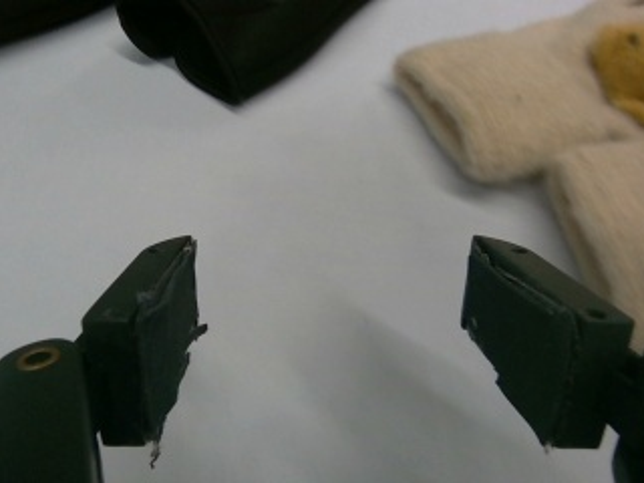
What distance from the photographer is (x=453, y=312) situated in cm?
14.1

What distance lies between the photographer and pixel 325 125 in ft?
0.604

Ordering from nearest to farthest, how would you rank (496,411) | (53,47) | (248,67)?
(496,411)
(248,67)
(53,47)

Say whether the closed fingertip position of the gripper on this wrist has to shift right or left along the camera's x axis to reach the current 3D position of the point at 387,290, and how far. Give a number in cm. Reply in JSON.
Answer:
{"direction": "right", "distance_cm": 2.0}

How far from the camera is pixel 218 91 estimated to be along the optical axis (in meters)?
0.190

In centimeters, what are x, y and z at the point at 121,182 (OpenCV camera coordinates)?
(-7.9, -2.3, 16.7)

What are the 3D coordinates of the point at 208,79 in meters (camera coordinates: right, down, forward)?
(-0.051, -0.073, 0.193)

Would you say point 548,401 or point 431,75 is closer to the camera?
point 548,401

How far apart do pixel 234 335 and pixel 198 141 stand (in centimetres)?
8.6

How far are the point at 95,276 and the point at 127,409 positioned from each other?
0.093 meters

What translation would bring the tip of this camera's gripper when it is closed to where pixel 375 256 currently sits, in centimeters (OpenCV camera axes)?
(1.7, -0.1, 3.8)

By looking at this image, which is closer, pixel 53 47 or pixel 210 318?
pixel 210 318

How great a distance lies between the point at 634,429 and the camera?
6.6 centimetres

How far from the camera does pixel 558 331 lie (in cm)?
7.1

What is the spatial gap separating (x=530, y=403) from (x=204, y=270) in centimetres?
10.4

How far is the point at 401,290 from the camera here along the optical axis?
14.4 centimetres

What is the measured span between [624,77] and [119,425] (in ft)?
0.643

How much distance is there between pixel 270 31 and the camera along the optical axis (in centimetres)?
19.3

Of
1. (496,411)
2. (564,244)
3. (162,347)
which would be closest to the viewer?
(162,347)

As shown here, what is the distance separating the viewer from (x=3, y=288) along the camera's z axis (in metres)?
0.142

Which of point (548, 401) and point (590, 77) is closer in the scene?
point (548, 401)

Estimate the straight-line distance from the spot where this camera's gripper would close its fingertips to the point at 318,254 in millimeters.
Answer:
38

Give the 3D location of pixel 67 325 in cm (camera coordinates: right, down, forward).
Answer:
(-8.2, 2.7, 13.6)

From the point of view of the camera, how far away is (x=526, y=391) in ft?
0.261

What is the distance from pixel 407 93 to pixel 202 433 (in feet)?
0.493

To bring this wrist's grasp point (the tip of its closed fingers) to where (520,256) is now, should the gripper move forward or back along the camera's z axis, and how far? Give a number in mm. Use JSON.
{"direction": "back", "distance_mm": 23}

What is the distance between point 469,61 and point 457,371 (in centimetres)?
11.5
